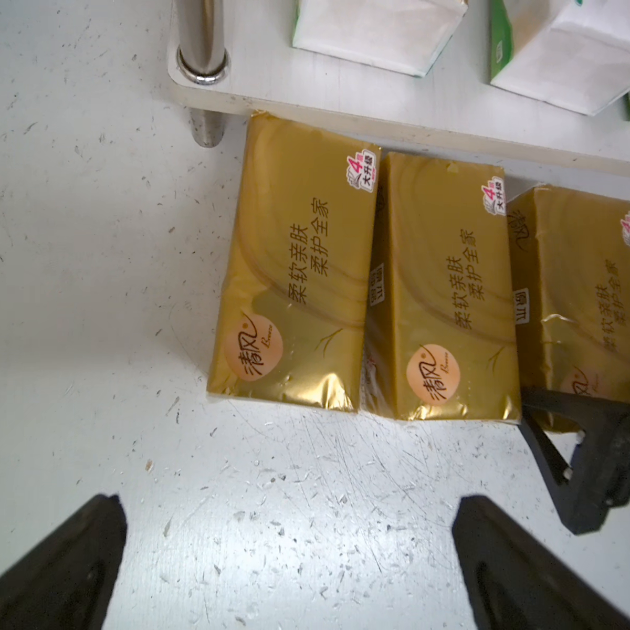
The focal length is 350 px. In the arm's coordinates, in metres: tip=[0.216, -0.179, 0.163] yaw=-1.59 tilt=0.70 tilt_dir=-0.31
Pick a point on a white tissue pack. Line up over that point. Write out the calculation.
White tissue pack: at (385, 33)
Going straight down, the gripper lands at: (238, 437)
Offset right in the image ≈ 0.071 m
Offset up in the image ≈ 0.221 m
Image right, in the arm's axes = (cos(yaw), sin(yaw)) = (cos(-1.59), sin(-1.59)) = (-0.019, -1.000)
Image up, in the arm's axes = (-sin(yaw), cos(yaw)) = (1.000, -0.019)
Move = offset right * image right + offset up * image up = 0.071 * (-0.019, -1.000) + 0.221 * (1.000, -0.019) = (0.220, -0.075) m
Target = tip + move = (0.216, -0.179) + (0.220, -0.075) = (0.436, -0.254) m
Distance to move = sqrt(0.220^2 + (-0.075)^2) = 0.232 m
Lined up already (within 0.02 m)? 0.232 >= 0.02, so no
